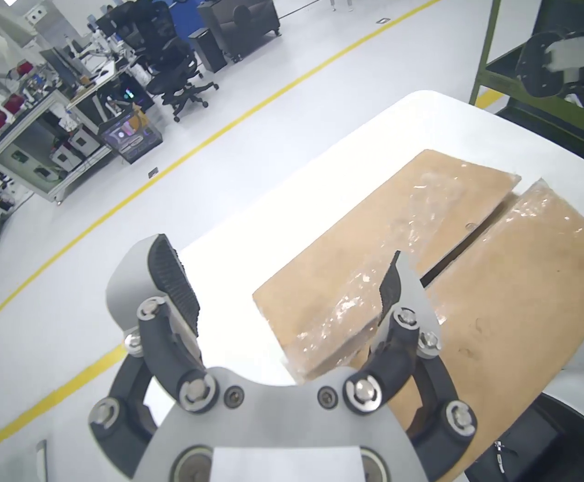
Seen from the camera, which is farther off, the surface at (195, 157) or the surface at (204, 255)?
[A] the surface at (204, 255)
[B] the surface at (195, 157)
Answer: B
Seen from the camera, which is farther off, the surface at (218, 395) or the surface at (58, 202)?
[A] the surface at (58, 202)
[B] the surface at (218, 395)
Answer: A
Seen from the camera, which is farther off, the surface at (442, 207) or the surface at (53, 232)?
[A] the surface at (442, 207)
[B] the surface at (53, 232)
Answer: B
